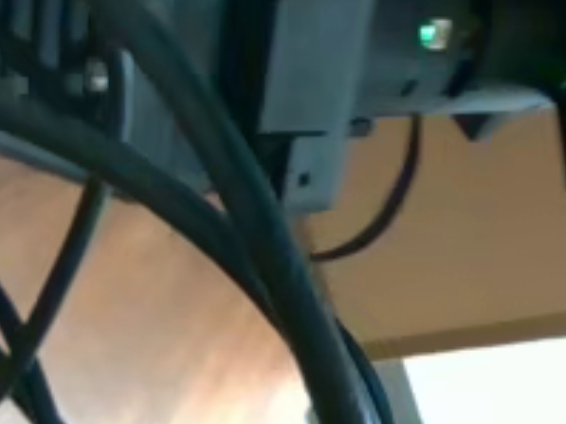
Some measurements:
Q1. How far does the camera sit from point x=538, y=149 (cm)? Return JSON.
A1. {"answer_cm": 98.3}

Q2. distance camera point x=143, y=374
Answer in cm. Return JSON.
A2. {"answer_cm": 70.8}

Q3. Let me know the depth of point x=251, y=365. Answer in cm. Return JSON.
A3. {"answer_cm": 87.9}

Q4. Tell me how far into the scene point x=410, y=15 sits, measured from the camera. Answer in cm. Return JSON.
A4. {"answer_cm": 20.7}

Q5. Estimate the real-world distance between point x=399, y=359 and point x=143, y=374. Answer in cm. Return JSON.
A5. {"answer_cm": 54.4}

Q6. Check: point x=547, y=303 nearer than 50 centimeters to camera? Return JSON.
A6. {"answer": false}

